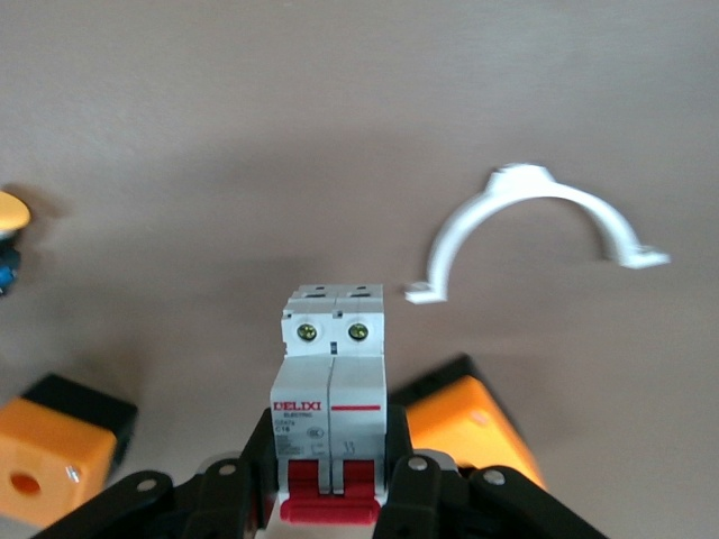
I'd like the distance from the camera to the small white clip @ (524, 183). In millimeters, please. No need to be exact.
Answer:
250
Which is closest to the camera between the spot at (390, 316) and the breaker @ (334, 361)?
Answer:
breaker @ (334, 361)
Work out how far the spot at (616, 436) is from the camera's viewpoint. In millimeters, please. No need to be exact.
Answer:
323
the depth at the spot at (292, 460) (millimeters)? No need to be exact.
Answer:
137
distance from camera to the spot at (474, 62) (millimeters)? No need to be exact.
Answer:
242
Which is nearest the camera out of the spot at (115, 458) and the spot at (438, 162)?
Answer:
spot at (438, 162)
Estimate the camera's range to the spot at (448, 411). In millimeters, please. No need to be exact.
Answer:
266
